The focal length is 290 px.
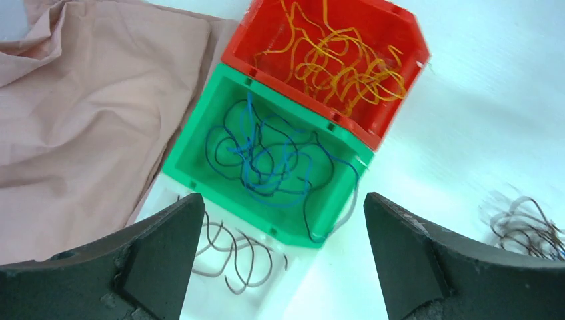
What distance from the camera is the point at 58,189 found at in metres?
0.341

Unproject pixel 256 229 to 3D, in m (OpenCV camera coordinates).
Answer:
(-0.029, 0.065, 0.273)

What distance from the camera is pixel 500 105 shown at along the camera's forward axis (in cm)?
32.8

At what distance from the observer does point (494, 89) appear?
328 mm

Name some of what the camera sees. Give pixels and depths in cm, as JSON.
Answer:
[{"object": "green bin", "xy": [193, 140], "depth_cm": 28.5}]

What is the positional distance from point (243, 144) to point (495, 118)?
0.964 ft

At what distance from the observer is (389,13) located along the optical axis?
0.859ft

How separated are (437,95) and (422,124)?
0.037 meters

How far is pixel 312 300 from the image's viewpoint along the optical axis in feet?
1.139

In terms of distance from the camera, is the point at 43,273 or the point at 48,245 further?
the point at 48,245

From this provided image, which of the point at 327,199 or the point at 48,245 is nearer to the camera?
the point at 327,199

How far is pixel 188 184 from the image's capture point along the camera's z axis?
0.905 feet

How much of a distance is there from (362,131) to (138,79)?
26.9 cm

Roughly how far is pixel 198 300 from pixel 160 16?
0.337 meters

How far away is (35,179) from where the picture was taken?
1.146 ft

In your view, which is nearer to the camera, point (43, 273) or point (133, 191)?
point (43, 273)

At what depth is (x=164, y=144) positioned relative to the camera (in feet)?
1.072

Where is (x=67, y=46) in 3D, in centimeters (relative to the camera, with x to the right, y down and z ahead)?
(-26.4, -13.8, 34.3)
